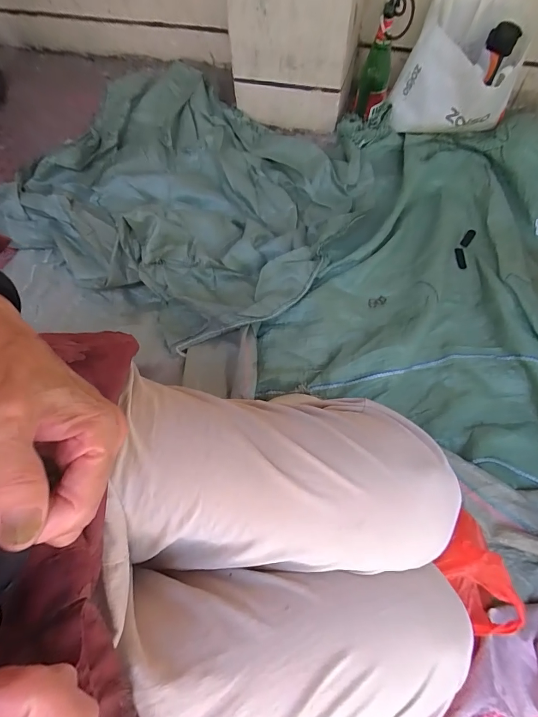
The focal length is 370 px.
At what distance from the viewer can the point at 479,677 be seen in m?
0.462

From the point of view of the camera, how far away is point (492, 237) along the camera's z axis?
2.765ft

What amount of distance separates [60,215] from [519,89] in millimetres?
1264

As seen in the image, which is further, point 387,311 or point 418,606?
point 387,311

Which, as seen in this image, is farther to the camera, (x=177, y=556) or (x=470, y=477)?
(x=470, y=477)

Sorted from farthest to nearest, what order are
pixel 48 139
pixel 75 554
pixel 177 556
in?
1. pixel 48 139
2. pixel 177 556
3. pixel 75 554

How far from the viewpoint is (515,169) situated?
904 millimetres

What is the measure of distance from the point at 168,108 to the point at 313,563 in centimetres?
114.8

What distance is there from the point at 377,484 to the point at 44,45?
1490mm

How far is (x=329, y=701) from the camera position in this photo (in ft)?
0.714

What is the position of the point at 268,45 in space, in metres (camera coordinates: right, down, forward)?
(-0.002, -0.732, 0.852)

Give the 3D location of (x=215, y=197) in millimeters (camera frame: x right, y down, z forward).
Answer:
(-134, -401, 912)

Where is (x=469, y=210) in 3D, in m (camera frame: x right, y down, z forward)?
(0.484, -0.359, 0.884)

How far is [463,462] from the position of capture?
1.964 ft

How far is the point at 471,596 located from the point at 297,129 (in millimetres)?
1102

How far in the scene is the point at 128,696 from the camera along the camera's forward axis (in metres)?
0.215

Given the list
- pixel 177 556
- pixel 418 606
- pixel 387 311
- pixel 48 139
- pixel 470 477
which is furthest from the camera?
pixel 48 139

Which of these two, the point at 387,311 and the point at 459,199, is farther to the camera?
the point at 459,199

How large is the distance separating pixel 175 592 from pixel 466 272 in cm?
83.4

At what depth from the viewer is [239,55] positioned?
869mm

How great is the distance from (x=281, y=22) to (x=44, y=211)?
2.215 feet

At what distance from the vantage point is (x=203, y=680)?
21.9cm

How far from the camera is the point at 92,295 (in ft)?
2.616
